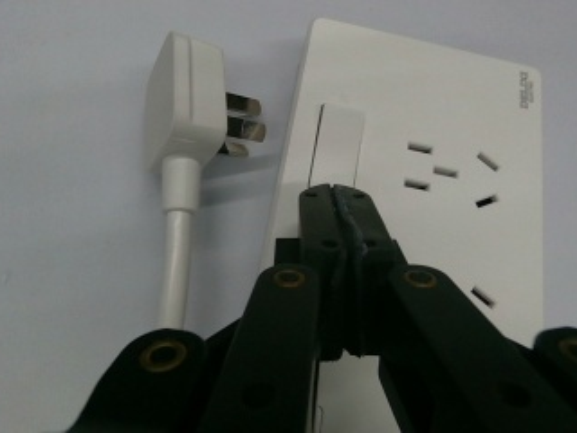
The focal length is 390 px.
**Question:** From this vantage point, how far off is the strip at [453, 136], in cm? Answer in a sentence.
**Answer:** It's 12.7cm away.

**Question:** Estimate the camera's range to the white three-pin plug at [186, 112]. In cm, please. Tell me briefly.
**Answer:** Close to 10.9cm.

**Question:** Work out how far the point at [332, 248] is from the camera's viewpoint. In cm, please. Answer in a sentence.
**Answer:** I'd estimate 8.1cm.

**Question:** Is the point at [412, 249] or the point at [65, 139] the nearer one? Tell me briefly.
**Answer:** Closer: the point at [412, 249]

